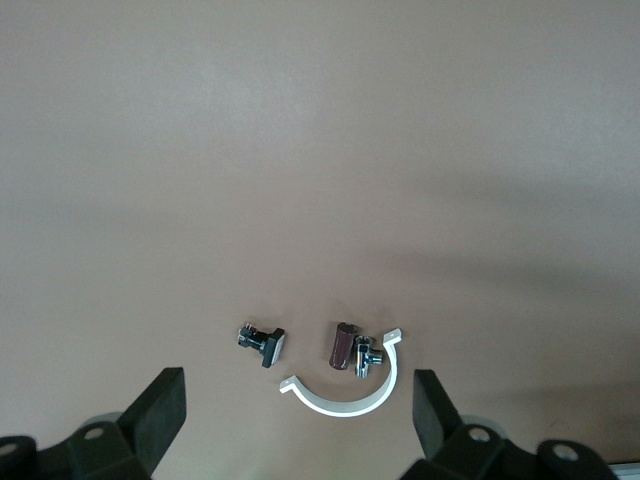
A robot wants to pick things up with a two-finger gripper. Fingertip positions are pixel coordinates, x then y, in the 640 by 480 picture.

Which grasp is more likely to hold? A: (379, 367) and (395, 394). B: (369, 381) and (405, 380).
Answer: B

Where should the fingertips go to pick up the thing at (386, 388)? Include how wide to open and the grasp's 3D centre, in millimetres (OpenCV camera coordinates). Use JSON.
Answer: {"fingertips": [[352, 391], [363, 416]], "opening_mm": 46, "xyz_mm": [53, 241, 583]}

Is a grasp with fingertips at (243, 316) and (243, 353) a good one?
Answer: Yes

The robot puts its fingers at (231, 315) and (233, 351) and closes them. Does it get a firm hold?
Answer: No

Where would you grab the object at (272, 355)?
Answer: [[234, 338], [288, 348]]

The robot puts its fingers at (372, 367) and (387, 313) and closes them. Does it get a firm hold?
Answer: No

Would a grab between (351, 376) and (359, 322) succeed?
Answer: Yes

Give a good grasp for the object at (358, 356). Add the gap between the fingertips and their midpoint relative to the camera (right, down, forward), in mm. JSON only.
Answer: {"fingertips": [[338, 372], [371, 327]], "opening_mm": 88, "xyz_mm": [45, 153, 559]}

